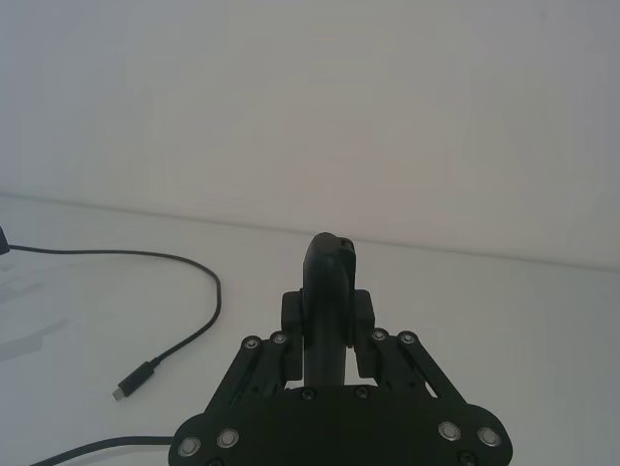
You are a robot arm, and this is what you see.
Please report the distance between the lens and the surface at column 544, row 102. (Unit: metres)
0.413

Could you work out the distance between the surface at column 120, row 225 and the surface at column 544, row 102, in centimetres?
55.5

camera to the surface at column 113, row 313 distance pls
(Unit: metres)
0.405

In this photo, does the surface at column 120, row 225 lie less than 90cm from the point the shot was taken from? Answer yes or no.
Yes.

